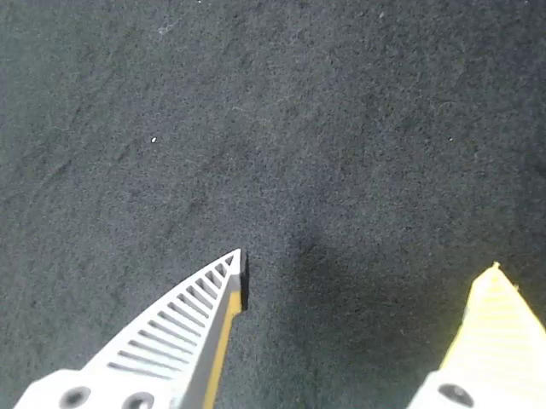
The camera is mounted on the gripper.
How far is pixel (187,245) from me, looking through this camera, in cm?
~15.7 centimetres
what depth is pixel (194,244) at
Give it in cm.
~15.6 centimetres
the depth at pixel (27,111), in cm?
~18.7 centimetres
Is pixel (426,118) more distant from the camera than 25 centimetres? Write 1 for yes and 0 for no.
0
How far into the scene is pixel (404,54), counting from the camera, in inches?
~5.7 inches
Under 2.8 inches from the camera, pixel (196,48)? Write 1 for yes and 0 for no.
0
